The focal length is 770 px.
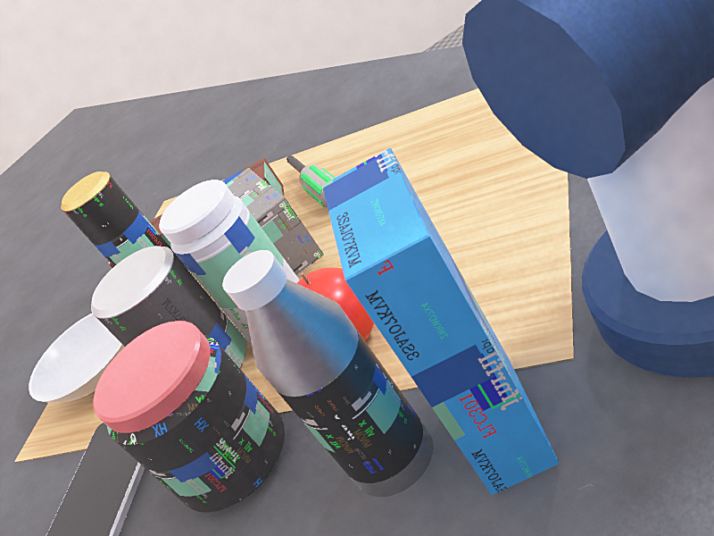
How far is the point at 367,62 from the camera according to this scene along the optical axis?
37.78 inches

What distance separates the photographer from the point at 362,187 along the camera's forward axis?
0.378 meters

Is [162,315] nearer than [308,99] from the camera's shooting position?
Yes

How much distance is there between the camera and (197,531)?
51.2cm

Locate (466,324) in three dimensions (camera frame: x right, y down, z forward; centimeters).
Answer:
(5.0, 2.6, 35.2)

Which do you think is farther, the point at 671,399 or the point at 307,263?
the point at 307,263

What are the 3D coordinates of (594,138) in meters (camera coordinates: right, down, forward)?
(0.102, -0.056, 0.332)

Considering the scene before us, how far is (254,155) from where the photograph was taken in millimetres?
919

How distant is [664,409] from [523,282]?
0.147m

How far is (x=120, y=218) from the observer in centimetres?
70.3

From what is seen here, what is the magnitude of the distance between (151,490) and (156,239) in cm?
25.8

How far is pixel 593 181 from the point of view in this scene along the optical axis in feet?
1.280

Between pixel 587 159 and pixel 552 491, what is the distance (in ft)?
0.582

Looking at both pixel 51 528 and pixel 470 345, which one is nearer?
pixel 470 345

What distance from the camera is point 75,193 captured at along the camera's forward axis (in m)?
0.701

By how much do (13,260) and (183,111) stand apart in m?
0.328

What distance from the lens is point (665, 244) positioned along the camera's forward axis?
1.273 feet
